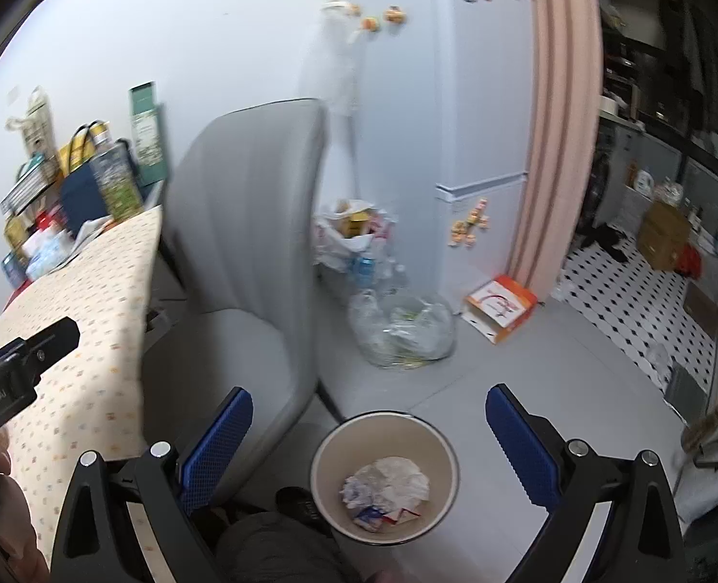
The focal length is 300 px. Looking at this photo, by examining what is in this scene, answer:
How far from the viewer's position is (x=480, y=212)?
89.4 cm

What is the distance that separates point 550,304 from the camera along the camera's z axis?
1199 millimetres

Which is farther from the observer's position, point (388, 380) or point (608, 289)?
point (608, 289)

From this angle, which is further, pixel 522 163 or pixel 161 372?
pixel 522 163

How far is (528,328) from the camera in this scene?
1109mm

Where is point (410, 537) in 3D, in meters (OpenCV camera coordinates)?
(0.075, 0.366, 0.324)

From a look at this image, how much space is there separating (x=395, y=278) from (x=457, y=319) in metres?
0.326

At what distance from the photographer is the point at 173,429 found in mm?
451

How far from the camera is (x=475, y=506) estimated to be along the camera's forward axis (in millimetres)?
635

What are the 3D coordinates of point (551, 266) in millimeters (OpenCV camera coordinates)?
(780, -107, 1016)

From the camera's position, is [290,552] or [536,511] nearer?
[290,552]

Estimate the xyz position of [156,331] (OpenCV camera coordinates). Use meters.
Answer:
(-0.794, 0.150, 0.958)

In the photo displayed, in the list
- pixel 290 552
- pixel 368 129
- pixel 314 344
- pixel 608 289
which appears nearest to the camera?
pixel 290 552

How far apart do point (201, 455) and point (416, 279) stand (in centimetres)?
109.1

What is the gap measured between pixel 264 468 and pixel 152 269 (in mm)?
702

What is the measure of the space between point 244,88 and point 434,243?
873 mm

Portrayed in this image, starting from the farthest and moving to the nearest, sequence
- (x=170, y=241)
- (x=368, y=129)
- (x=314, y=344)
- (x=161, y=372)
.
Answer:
(x=368, y=129) → (x=170, y=241) → (x=161, y=372) → (x=314, y=344)

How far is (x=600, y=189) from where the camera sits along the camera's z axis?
1.274 m

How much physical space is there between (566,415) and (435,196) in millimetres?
880

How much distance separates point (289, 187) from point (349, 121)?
2.893ft

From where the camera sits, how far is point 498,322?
40.20 inches

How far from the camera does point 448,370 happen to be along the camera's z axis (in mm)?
1008

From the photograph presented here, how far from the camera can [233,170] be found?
532 mm
